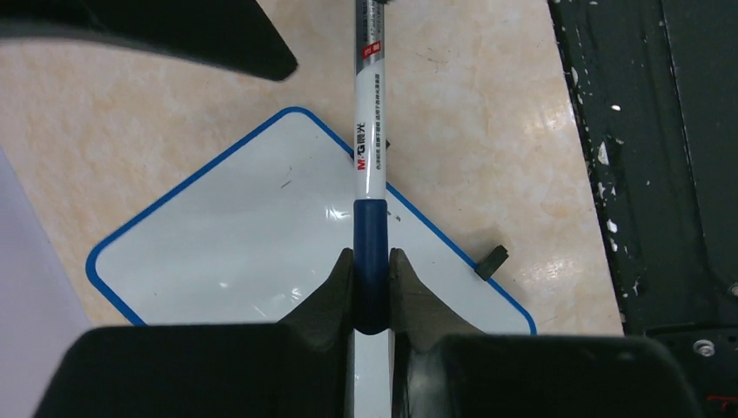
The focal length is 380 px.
What is the true 3D distance from the marker at 372,148 to point 36,345 in mm? A rough figure will do. 669
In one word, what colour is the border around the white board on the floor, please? Blue
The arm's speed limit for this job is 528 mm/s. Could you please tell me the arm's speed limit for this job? The arm's speed limit is 528 mm/s.
Please report the distance between the lens and point 88,53. Answer in mm. A rough figure will do. 435
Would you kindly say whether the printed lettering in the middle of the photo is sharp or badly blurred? Fairly sharp
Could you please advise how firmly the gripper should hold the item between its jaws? Gently but securely
